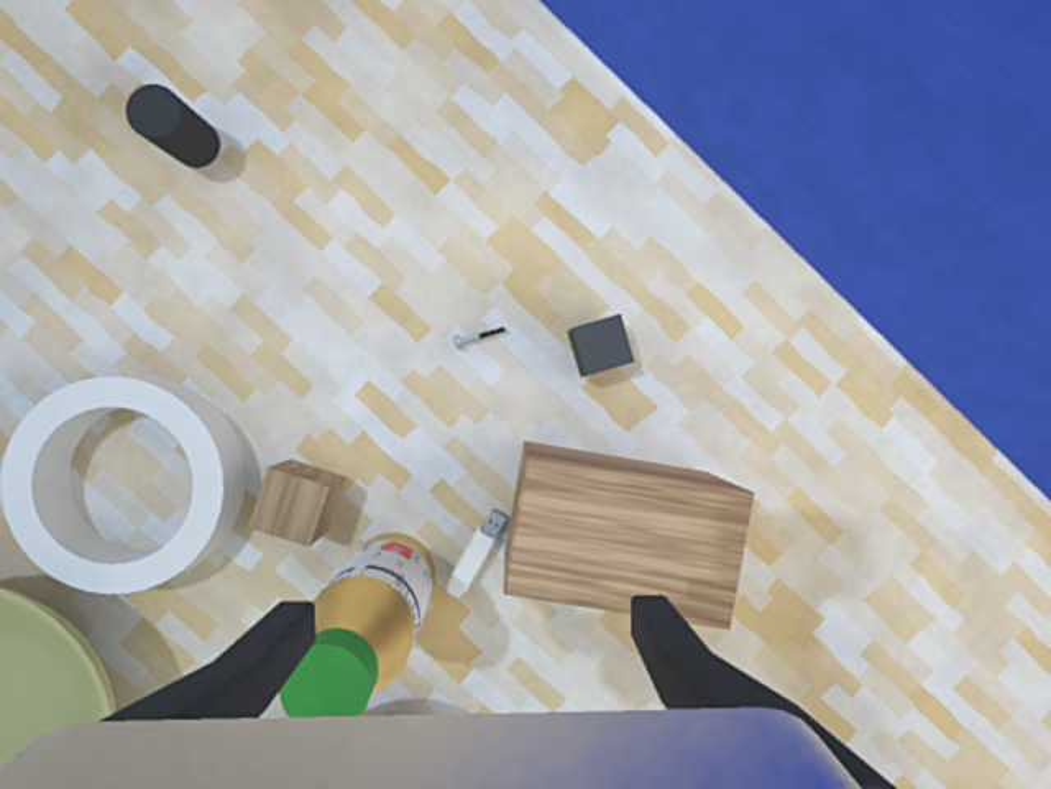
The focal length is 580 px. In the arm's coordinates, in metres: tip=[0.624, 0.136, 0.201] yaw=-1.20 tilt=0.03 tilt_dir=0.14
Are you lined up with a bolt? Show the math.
Bolt: at (475, 337)
Where the gripper would land: (491, 496)
Gap right in the image ≈ -0.008 m
Gap up in the image ≈ 0.085 m
Image right, in the arm's axes = (cos(yaw), sin(yaw)) = (cos(-1.20), sin(-1.20)) = (0.362, -0.932)
Image up, in the arm's axes = (-sin(yaw), cos(yaw)) = (0.932, 0.362)
Move = gap right × image right + gap up × image up = -0.008 × (0.362, -0.932) + 0.085 × (0.932, 0.362) = (0.076, 0.038) m
Target = tip + move = (0.624, 0.136) + (0.076, 0.038) = (0.700, 0.174) m
Length of the move = √(0.076² + 0.038²) = 0.085 m
Lined up (within 0.02 m)? 0.085 ≥ 0.02, so no
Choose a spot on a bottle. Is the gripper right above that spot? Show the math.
Bottle: at (363, 628)
Where the gripper would land: (491, 496)
Gap right in the image ≈ -0.044 m
Gap up in the image ≈ -0.028 m
Image right, in the arm's axes = (cos(yaw), sin(yaw)) = (cos(-1.20), sin(-1.20)) = (0.362, -0.932)
Image up, in the arm's axes = (-sin(yaw), cos(yaw)) = (0.932, 0.362)
Move = gap right × image right + gap up × image up = -0.044 × (0.362, -0.932) + (-0.028) × (0.932, 0.362) = (-0.042, 0.031) m
Target = tip + move = (0.624, 0.136) + (-0.042, 0.031) = (0.582, 0.167) m
Length of the move = √((-0.042)² + 0.031²) = 0.052 m
Lined up (within 0.02 m)? 0.052 ≥ 0.02, so no
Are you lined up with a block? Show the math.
Block: at (624, 533)
Where the gripper would land: (491, 496)
Gap right in the image ≈ 0.059 m
Gap up in the image ≈ -0.004 m
Image right, in the arm's axes = (cos(yaw), sin(yaw)) = (cos(-1.20), sin(-1.20)) = (0.362, -0.932)
Image up, in the arm's axes = (-sin(yaw), cos(yaw)) = (0.932, 0.362)
Move = gap right × image right + gap up × image up = 0.059 × (0.362, -0.932) + (-0.004) × (0.932, 0.362) = (0.018, -0.056) m
Target = tip + move = (0.624, 0.136) + (0.018, -0.056) = (0.642, 0.080) m
Length of the move = √(0.018² + (-0.056)²) = 0.059 m
Lined up (within 0.02 m)? 0.059 ≥ 0.02, so no
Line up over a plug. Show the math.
Plug: at (475, 554)
Where the gripper would land: (491, 496)
Gap right in the image ≈ -0.008 m
Gap up in the image ≈ -0.027 m
Image right, in the arm's axes = (cos(yaw), sin(yaw)) = (cos(-1.20), sin(-1.20)) = (0.362, -0.932)
Image up, in the arm's axes = (-sin(yaw), cos(yaw)) = (0.932, 0.362)
Move = gap right × image right + gap up × image up = -0.008 × (0.362, -0.932) + (-0.027) × (0.932, 0.362) = (-0.028, -0.002) m
Target = tip + move = (0.624, 0.136) + (-0.028, -0.002) = (0.596, 0.134) m
Length of the move = √((-0.028)² + (-0.002)²) = 0.028 m
Lined up already (within 0.02 m)? 0.028 ≥ 0.02, so no
